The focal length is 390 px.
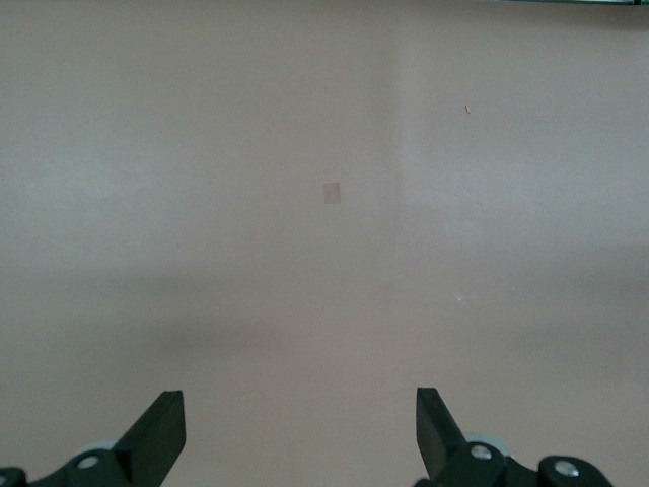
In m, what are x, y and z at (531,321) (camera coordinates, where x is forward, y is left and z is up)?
(0.591, -0.309, -0.111)

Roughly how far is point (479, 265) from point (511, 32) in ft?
1.112

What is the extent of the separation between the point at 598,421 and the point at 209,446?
60.1 cm

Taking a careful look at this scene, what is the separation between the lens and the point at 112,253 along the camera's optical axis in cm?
57.1

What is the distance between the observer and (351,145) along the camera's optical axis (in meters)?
0.568

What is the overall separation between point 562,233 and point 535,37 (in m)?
0.289

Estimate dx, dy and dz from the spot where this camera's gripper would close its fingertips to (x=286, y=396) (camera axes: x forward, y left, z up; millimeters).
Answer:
(427, 52, -161)

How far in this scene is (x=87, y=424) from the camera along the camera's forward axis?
1.925ft

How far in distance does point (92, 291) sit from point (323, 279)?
341mm

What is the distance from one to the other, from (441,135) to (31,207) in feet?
1.979

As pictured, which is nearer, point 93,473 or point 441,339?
point 93,473

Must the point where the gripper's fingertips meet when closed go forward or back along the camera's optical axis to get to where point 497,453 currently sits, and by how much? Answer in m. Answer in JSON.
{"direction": "back", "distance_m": 0.063}

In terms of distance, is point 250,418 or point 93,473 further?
point 250,418

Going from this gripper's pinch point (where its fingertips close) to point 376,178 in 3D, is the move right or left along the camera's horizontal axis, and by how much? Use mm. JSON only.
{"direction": "right", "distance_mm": 82}

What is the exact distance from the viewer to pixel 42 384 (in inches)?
22.88

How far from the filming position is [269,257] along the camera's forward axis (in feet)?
1.892

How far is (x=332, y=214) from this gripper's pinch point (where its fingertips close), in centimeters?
42.5

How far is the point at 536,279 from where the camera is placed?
1.926ft

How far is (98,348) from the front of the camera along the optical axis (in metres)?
0.580

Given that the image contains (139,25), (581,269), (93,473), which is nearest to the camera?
(93,473)

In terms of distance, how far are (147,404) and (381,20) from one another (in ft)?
2.165

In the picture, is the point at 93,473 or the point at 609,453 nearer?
the point at 93,473

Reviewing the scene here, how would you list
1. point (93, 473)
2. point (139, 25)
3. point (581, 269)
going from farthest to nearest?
point (581, 269)
point (139, 25)
point (93, 473)

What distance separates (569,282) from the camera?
0.588 m

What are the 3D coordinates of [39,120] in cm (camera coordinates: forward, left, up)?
(55.6, 41.2, 18.2)

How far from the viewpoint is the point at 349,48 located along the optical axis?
55.9 centimetres

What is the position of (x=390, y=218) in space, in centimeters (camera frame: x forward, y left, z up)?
(57.7, -9.3, 4.3)
